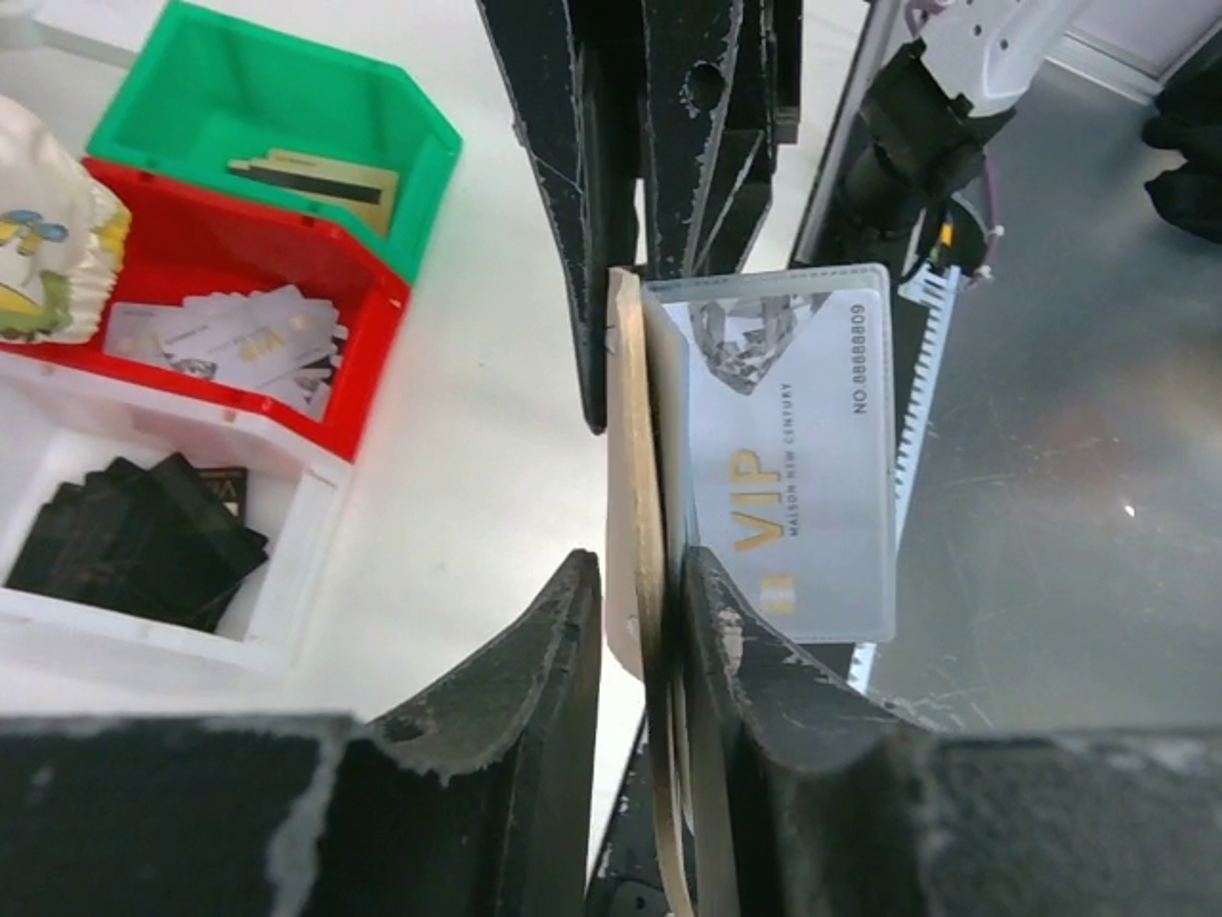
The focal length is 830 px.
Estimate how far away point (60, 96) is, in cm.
53.7
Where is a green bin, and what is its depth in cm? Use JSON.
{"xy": [235, 90], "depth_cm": 53.5}
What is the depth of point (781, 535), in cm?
20.0
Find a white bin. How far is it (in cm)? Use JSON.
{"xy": [39, 421], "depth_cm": 45.3}
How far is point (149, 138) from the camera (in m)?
0.49
